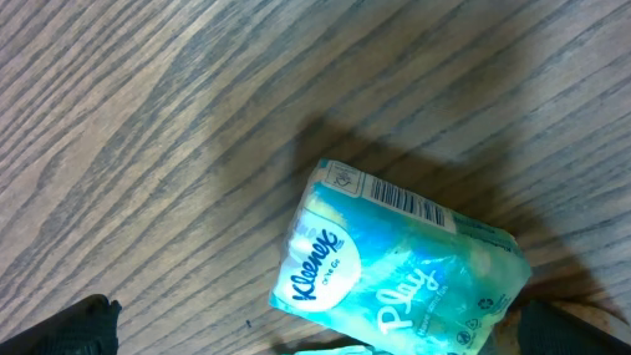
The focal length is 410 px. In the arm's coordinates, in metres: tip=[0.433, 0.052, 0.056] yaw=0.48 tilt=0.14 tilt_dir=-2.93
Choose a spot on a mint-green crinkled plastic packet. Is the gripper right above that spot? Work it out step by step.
Mint-green crinkled plastic packet: pixel (401, 273)
Going straight down, the gripper lands at: (342, 240)
Offset right in the picture ≈ 0.020 m
Offset up in the picture ≈ -0.010 m
Picture right, in the arm's axes = (cos(yaw), sin(yaw)) = (cos(0.48), sin(0.48)) = (0.887, 0.462)
Picture up, in the arm's axes = (-sin(yaw), cos(yaw)) = (-0.462, 0.887)
Move = offset right × picture right + offset up × picture up = 0.020 × (0.887, 0.462) + (-0.010) × (-0.462, 0.887) = (0.022, 0.000) m
Target = tip + move = (0.433, 0.052) + (0.022, 0.000) = (0.455, 0.052) m
Distance to move = √(0.022² + 0.000²) = 0.022 m
Lined up (within 0.02 m)? 0.022 ≥ 0.02, so no
